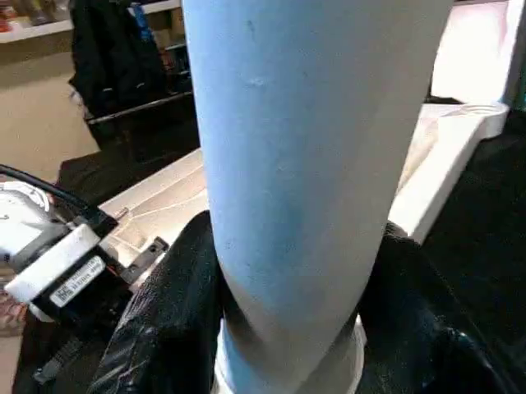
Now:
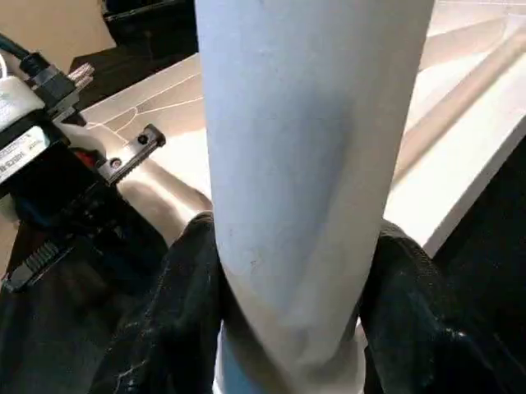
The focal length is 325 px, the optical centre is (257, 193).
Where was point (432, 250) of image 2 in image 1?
hidden
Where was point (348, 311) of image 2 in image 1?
on the gripper
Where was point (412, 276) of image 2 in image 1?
on the gripper
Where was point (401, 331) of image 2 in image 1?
on the gripper
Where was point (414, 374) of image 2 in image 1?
on the gripper
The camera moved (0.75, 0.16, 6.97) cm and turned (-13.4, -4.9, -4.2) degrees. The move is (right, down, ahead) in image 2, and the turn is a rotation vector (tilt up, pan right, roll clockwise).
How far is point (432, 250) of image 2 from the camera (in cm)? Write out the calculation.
Match in image 1: hidden, so can't triangulate
Estimated depth ≈ 18.1 cm
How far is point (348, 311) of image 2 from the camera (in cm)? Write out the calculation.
Match in image 1: it moves with the camera, so can't triangulate
Estimated depth ≈ 7.6 cm
